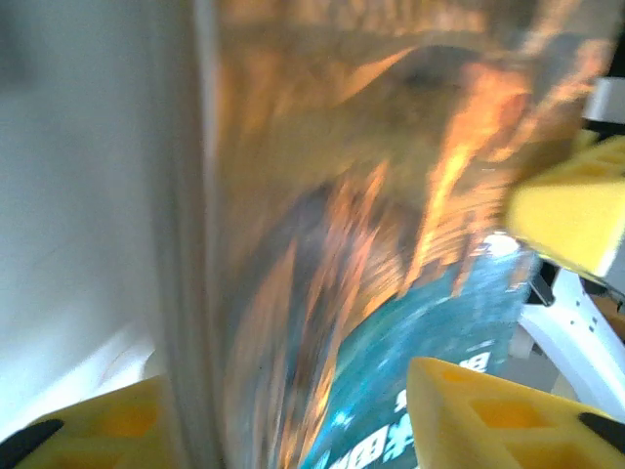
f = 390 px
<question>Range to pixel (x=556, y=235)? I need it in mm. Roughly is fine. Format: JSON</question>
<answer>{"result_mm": 128}</answer>
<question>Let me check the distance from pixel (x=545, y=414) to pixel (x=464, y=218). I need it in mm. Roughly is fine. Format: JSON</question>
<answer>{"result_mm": 70}</answer>
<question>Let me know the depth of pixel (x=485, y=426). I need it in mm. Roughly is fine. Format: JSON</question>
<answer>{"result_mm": 61}</answer>
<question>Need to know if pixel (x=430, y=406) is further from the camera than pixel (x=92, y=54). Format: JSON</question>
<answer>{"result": false}</answer>
